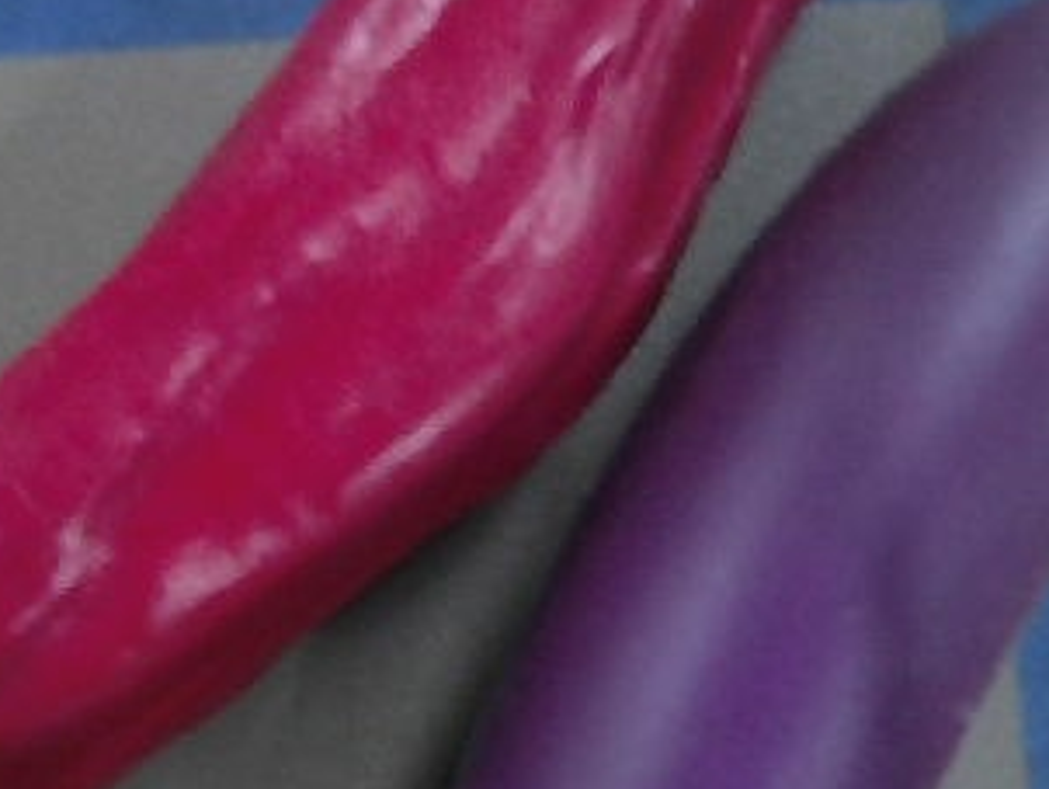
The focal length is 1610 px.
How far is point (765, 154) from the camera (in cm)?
17.1
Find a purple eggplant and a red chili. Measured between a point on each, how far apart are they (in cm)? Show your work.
Purple eggplant: pixel (838, 509), depth: about 13.7 cm
Red chili: pixel (422, 248), depth: about 12.9 cm
Difference in the image plane: about 4.1 cm
Depth difference = 13.7 - 12.9 = 0.8 cm
Distance = sqrt(difference in the image plane^2 + depth difference^2) = sqrt(4.1^2 + 0.8^2) = 4.2 cm
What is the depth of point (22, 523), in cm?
12.1
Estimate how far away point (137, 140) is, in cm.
15.9
